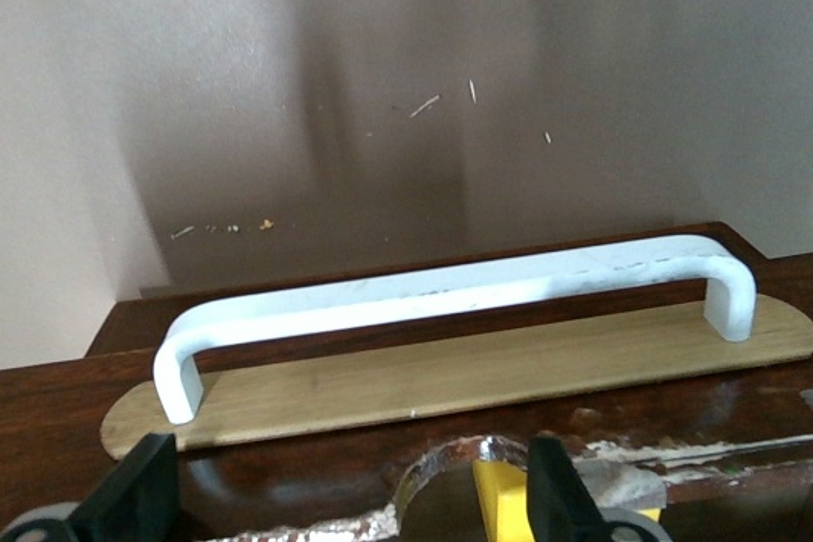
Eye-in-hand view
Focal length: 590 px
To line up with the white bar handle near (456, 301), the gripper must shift right.
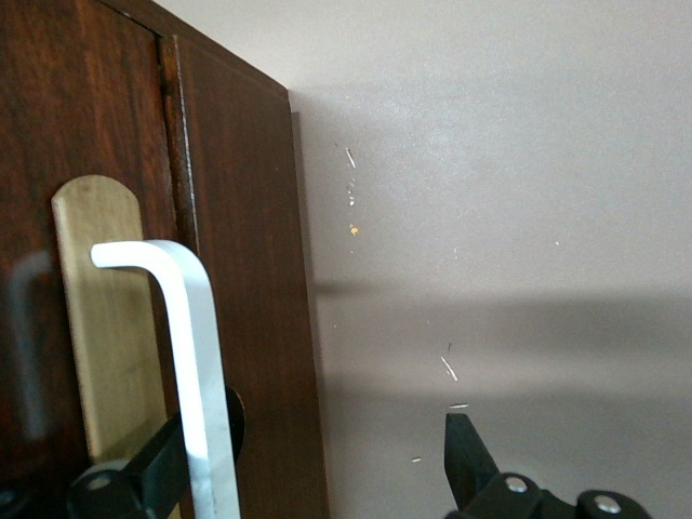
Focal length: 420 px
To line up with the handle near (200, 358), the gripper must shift left.
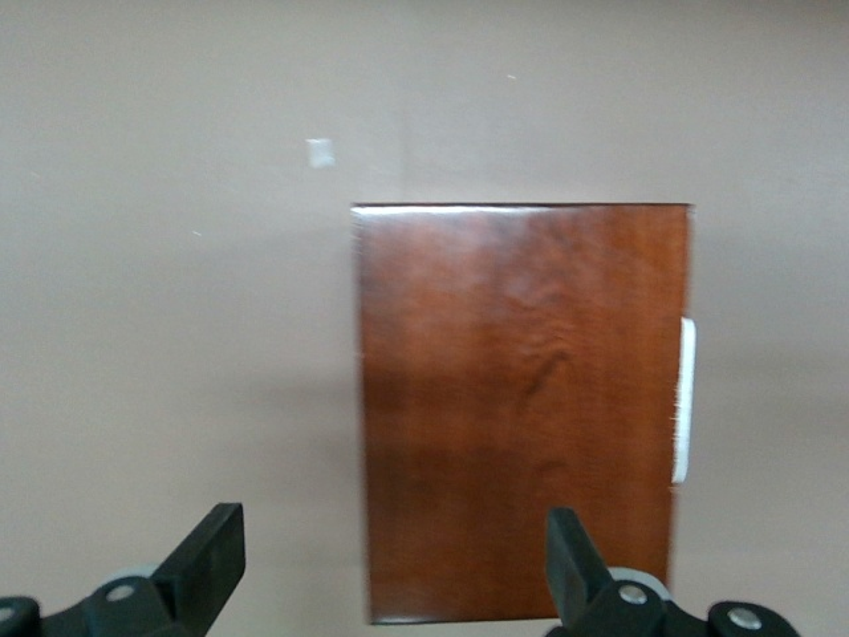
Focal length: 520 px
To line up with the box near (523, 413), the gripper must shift right.
